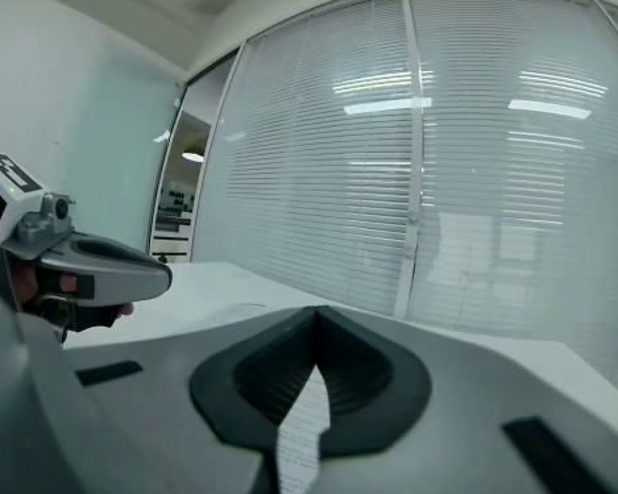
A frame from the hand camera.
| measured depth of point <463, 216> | 428 millimeters |
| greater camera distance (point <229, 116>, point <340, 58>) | point <229, 116> |
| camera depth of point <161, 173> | 1437 millimeters |
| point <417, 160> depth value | 474 millimeters |
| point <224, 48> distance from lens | 1003 millimeters |
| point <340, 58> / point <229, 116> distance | 667 millimeters |
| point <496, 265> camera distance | 391 millimeters |
